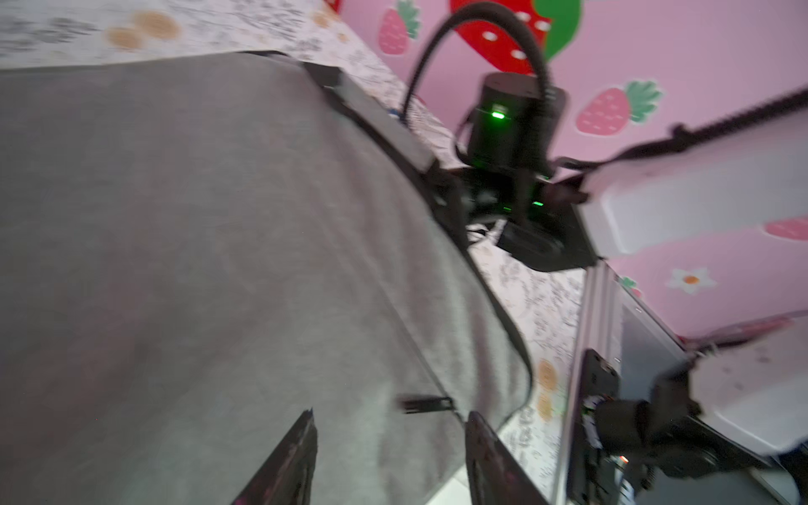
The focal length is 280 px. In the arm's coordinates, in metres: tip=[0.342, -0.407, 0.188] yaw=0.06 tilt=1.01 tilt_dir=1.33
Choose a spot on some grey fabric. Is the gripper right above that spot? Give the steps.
Grey fabric: pixel (147, 333)
Spot straight below the gripper: (315, 413)
Error right in the picture: about -0.113 m
Error up in the picture: about 0.043 m
Picture right, in the arm's axes = (cos(yaw), sin(yaw)) = (cos(0.06), sin(0.06)) = (0.998, 0.060)
Picture up, in the arm's axes = (-sin(yaw), cos(yaw)) = (-0.060, 0.998)
Move = error right * picture right + error up * picture up = -0.113 * (0.998, 0.060) + 0.043 * (-0.060, 0.998) = (-0.115, 0.036) m
Goal = tip + move = (0.342, -0.407) + (-0.115, 0.036) = (0.227, -0.371) m
Distance to move = sqrt((-0.115)^2 + 0.036^2) = 0.121 m
Lined up (within 0.02 m)? 0.121 >= 0.02, so no
